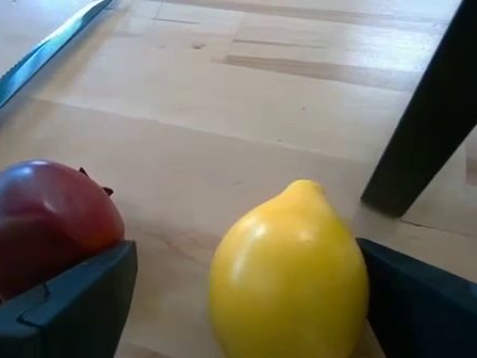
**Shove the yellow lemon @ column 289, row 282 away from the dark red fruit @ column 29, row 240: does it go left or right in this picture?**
right

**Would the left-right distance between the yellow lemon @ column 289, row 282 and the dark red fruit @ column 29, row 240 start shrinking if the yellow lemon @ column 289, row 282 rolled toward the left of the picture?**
yes

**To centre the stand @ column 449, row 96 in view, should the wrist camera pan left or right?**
right

